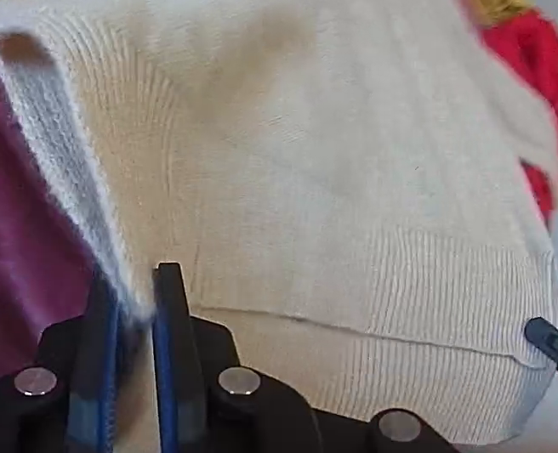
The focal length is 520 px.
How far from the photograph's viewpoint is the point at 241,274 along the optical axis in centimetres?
16.8

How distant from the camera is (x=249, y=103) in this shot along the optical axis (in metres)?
0.19

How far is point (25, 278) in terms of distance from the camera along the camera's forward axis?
5.06 inches

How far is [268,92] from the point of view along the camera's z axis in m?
0.20

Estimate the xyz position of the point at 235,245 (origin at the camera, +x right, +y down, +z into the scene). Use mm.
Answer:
(-14, 6, 168)

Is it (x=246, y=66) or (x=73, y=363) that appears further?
(x=246, y=66)

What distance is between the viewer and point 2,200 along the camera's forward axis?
0.407 feet

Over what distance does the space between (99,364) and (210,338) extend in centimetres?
1.9

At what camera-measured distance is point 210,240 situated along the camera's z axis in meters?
0.16

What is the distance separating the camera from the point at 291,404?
0.07 m

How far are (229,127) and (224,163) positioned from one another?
0.57 inches

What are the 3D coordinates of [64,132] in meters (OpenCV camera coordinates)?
(-0.049, -0.021, 0.112)

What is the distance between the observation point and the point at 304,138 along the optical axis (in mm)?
214

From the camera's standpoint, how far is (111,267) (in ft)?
0.33

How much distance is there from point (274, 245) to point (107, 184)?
3.37 inches

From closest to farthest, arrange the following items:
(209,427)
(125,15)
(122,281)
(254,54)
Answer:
1. (209,427)
2. (122,281)
3. (125,15)
4. (254,54)

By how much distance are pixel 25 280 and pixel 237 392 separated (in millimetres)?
82

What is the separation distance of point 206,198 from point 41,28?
73 millimetres

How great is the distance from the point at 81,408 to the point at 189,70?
4.76 inches

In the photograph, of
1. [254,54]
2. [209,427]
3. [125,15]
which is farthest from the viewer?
[254,54]

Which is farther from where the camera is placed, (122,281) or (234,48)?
(234,48)

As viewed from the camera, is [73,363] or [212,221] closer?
[73,363]

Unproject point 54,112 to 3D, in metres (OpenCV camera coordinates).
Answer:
(-0.052, -0.026, 0.112)
